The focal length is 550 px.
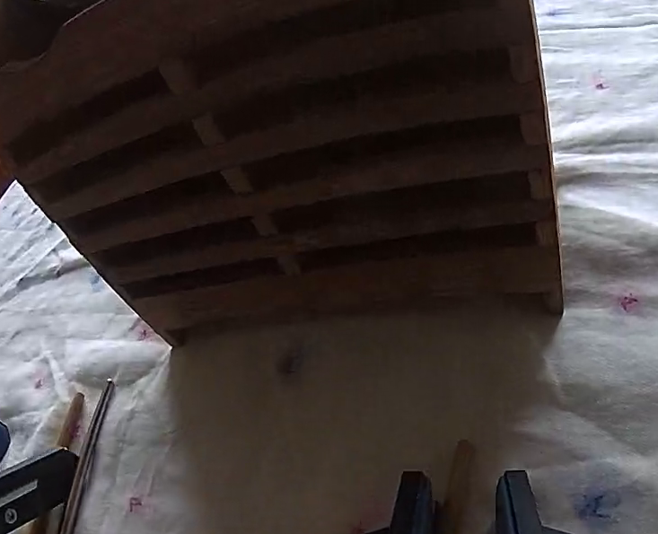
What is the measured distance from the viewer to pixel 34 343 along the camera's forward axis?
0.239m

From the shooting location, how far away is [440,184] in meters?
0.120

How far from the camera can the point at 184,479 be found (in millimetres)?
152

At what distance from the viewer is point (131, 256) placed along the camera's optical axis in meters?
0.162

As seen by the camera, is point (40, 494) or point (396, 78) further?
point (40, 494)

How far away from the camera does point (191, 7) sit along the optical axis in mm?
98

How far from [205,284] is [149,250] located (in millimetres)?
20

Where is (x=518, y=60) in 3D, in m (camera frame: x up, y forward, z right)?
(0.039, 0.094, 0.033)

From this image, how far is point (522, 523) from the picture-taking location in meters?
0.088

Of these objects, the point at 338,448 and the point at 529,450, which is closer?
the point at 529,450

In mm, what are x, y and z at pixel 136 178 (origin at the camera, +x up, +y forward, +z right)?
(24, 137, -50)

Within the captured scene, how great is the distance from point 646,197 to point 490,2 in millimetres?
103

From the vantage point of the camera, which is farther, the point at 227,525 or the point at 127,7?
the point at 227,525

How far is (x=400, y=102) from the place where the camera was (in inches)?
4.20

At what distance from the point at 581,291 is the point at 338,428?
0.251 feet

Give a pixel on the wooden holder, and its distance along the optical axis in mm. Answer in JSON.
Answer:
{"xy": [303, 126], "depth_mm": 116}

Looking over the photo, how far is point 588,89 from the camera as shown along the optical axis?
0.676ft

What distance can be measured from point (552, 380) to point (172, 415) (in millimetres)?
117
